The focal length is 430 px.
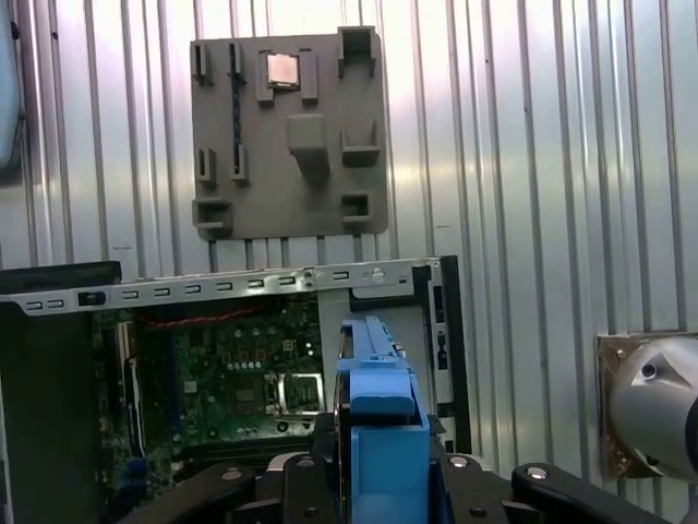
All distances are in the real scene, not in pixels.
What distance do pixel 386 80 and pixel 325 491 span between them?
0.462m

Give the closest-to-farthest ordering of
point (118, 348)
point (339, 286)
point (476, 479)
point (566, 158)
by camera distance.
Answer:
point (476, 479) → point (339, 286) → point (118, 348) → point (566, 158)

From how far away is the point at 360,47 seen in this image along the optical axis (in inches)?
17.94

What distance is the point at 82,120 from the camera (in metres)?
0.475

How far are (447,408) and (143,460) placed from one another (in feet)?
1.124

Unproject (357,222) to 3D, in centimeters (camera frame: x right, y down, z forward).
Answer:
(1.2, -4.9, 47.4)

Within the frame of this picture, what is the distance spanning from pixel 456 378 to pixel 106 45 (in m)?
0.502

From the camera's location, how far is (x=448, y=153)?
0.479 meters

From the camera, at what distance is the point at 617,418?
0.462m

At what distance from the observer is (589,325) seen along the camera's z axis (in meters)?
0.482

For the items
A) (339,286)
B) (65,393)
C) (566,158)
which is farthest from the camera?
(566,158)

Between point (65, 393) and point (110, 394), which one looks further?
point (110, 394)

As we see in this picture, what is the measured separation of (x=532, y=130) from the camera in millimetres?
480

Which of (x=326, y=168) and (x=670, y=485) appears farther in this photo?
(x=670, y=485)

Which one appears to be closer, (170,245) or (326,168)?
(326,168)

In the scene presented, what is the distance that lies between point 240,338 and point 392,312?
205 mm

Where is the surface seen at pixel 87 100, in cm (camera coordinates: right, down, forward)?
(-28.7, -18.4, 47.5)

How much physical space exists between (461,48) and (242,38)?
0.243 m

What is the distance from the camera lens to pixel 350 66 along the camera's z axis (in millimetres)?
470

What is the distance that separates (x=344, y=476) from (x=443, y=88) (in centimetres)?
45.2

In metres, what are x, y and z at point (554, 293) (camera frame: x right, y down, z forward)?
(0.232, 0.029, 0.481)

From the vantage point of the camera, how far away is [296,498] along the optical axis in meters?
0.094

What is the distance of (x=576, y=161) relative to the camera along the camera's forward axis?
481 mm
